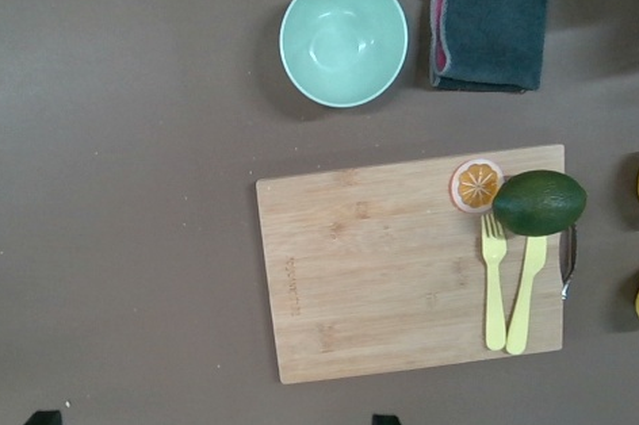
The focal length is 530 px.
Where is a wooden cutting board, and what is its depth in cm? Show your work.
Pixel: (375, 267)
Edges: (409, 162), (433, 364)
Span in the image = sqrt((433 - 409)^2 + (364 - 162)^2) = 203 px
Physical span: about 23.6 cm
Depth = focal length * physical span / span in the image = 530 * 23.6 / 203 = 61.6 cm
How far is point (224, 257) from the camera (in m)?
0.591
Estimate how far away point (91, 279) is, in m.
0.596
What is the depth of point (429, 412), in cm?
63.3
